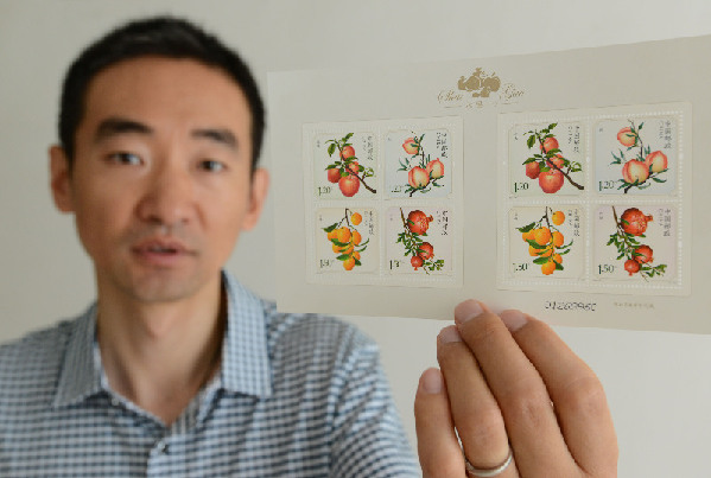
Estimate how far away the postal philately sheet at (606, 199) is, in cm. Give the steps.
Edge pixels: (498, 199), (691, 199)
True span ~ 7.6 cm
Span in the image = 691 - 498 = 193 px
Focal length ~ 690 px
Distance from the camera = focal length * true span / span in the image = 690 * 7.6 / 193 = 27.2 cm
